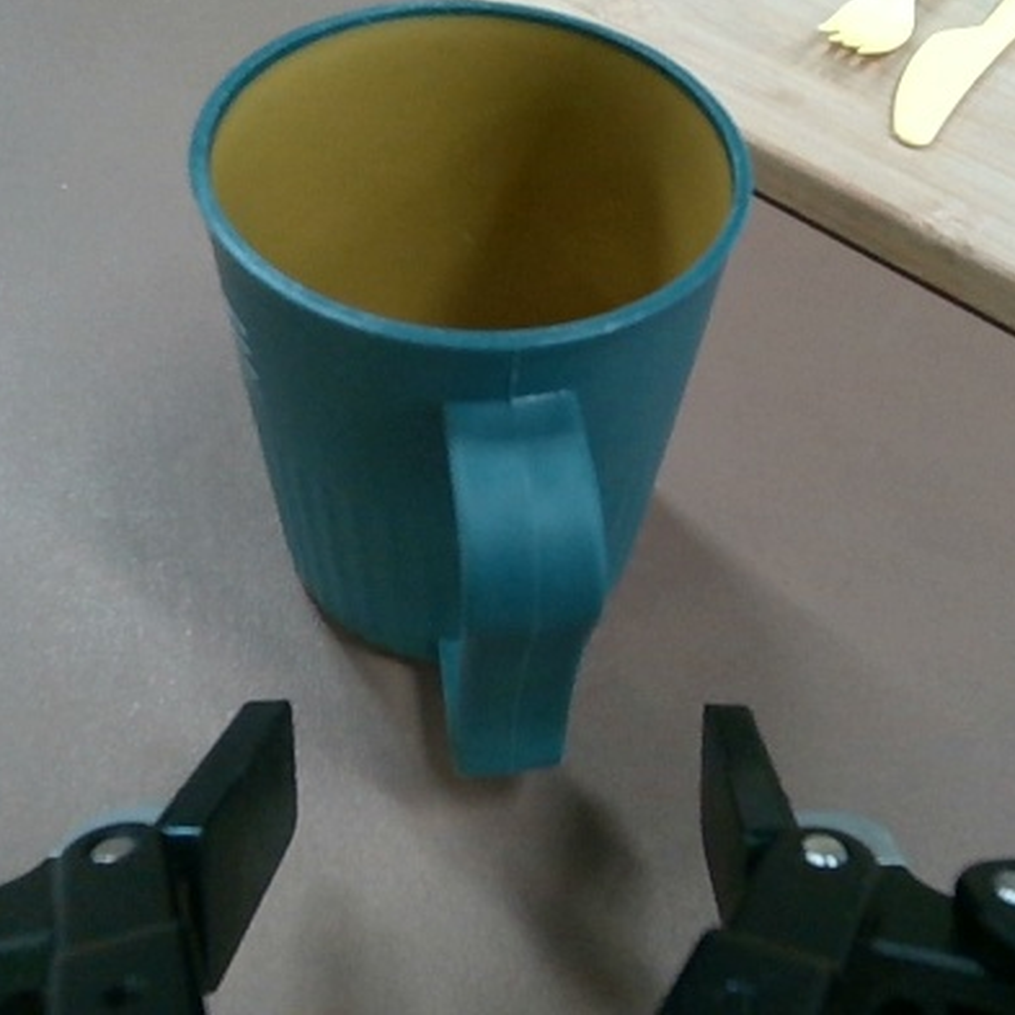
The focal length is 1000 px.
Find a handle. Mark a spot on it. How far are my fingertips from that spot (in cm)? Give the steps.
Where the fingertips would meet: pixel (495, 784), depth ≈ 16.4 cm
Handle: pixel (517, 453), depth ≈ 12.5 cm
Forward = object depth − fingertip depth = 12.5 − 16.4 = -3.9 cm
Right of the fingertips ≈ 0.5 cm
Down from the fingertips ≈ -5.6 cm
Straight-line distance = √(forward² + right² + down²) = √((-3.9)² + 0.5² + (-5.6)²) = 6.8 cm
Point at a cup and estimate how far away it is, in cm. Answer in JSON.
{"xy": [473, 207], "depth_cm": 20.3}
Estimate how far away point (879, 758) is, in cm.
19.3
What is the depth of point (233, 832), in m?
0.129
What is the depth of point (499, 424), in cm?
12.7
